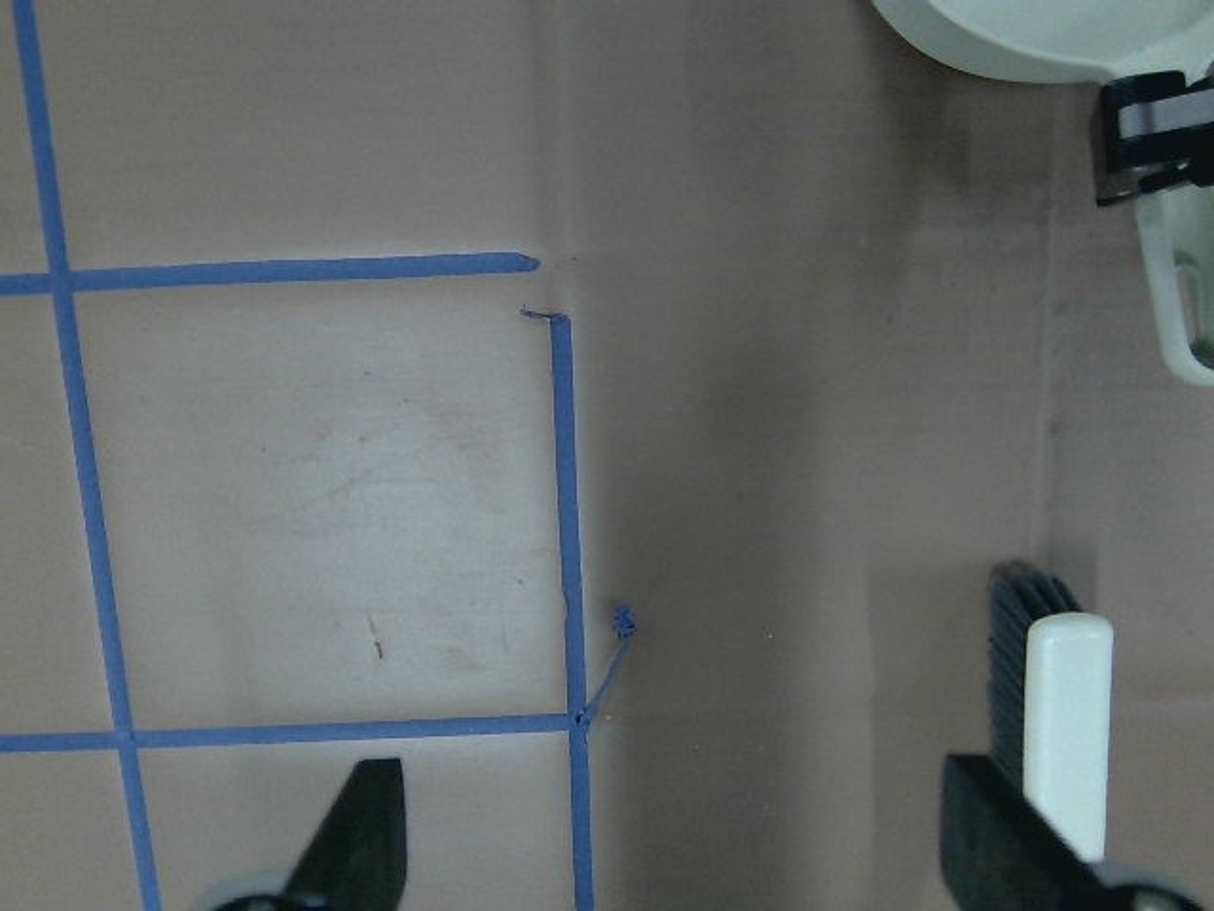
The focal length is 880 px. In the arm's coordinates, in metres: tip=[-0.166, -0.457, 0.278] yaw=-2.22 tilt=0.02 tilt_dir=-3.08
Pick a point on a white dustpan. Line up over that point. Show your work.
White dustpan: at (989, 37)
Where the gripper would land: (631, 497)
Gap right in the image ≈ 0.154 m
Gap up in the image ≈ 0.202 m
Image right, in the arm's axes = (cos(yaw), sin(yaw)) = (cos(-2.22), sin(-2.22)) = (-0.605, -0.797)
Image up, in the arm's axes = (-sin(yaw), cos(yaw)) = (0.797, -0.605)
Move = gap right · image right + gap up · image up = 0.154 · (-0.605, -0.797) + 0.202 · (0.797, -0.605) = (0.068, -0.245) m
New position = tip + move = (-0.166, -0.457) + (0.068, -0.245) = (-0.098, -0.702) m
Length of the move = √(0.068² + (-0.245)²) = 0.254 m
Already lined up (within 0.02 m)? 0.254 ≥ 0.02, so no
